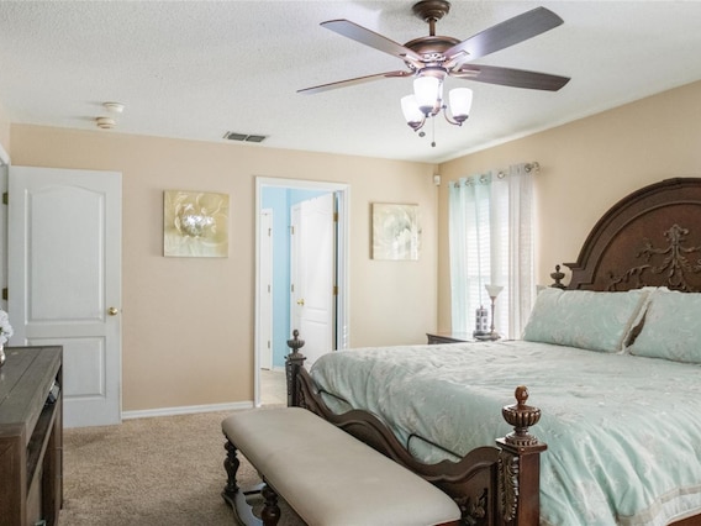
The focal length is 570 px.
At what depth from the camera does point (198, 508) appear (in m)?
2.99

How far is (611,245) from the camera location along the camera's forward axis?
155 inches

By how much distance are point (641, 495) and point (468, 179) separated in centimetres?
388

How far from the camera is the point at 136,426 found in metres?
4.49

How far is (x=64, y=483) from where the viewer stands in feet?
10.9

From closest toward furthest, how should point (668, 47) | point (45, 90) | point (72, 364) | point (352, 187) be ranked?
1. point (668, 47)
2. point (45, 90)
3. point (72, 364)
4. point (352, 187)

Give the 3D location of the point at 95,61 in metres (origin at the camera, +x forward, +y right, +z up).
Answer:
(3.16, -1.41, 1.12)

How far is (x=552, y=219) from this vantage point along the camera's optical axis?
4542 mm

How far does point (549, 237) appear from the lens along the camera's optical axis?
4.56m

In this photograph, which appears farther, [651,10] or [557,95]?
[557,95]

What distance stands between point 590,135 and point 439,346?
1988 millimetres

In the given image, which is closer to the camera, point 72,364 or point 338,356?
point 338,356

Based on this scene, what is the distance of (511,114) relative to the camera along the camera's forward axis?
13.9 ft

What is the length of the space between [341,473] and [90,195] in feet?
11.1

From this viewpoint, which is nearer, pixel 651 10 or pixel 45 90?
pixel 651 10

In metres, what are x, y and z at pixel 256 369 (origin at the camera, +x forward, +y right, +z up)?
(5.16, -0.85, -0.96)

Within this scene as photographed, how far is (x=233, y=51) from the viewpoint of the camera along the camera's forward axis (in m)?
3.02

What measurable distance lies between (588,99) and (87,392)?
4267mm

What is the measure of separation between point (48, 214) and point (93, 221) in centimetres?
32

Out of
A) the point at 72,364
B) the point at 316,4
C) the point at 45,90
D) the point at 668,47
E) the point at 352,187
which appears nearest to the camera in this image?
the point at 316,4

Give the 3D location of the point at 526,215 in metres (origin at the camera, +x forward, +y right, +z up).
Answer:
(4.67, 1.43, 0.39)

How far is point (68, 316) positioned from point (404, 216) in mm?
3191

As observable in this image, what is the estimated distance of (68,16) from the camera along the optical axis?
2.62 metres
